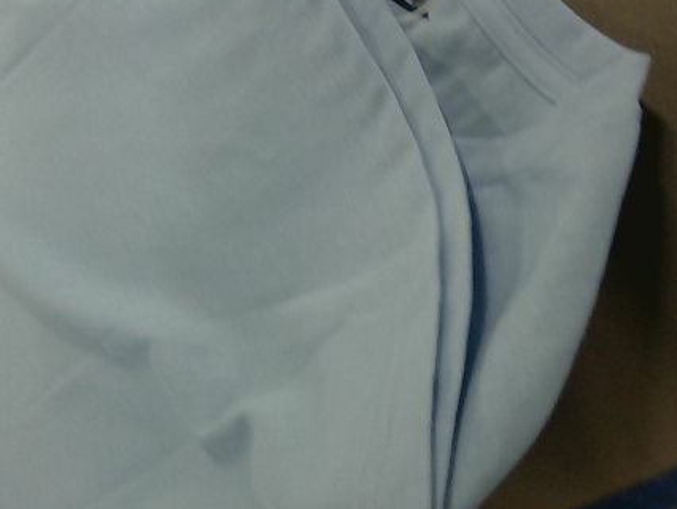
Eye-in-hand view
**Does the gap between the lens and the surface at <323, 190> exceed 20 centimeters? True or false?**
True

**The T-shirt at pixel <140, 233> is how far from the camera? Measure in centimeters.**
31.6

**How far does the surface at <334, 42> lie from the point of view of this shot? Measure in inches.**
10.2

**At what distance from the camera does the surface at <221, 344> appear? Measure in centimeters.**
29.1

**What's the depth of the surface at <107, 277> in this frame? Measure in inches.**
12.7

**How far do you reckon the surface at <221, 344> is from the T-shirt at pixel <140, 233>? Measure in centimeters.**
6.4

